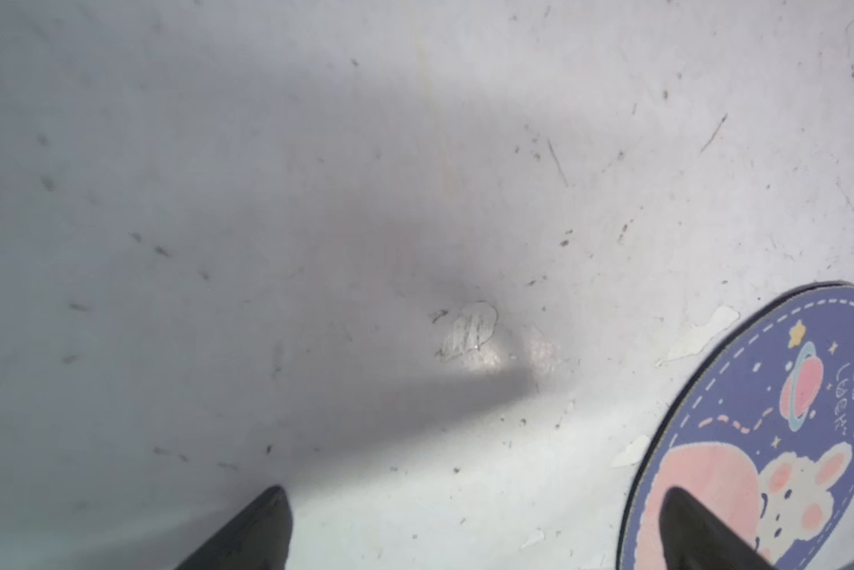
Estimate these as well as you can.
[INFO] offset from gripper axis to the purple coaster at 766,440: Right by 12.6 centimeters, down by 4.5 centimeters.
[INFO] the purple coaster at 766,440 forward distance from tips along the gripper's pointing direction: 6.2 centimeters.
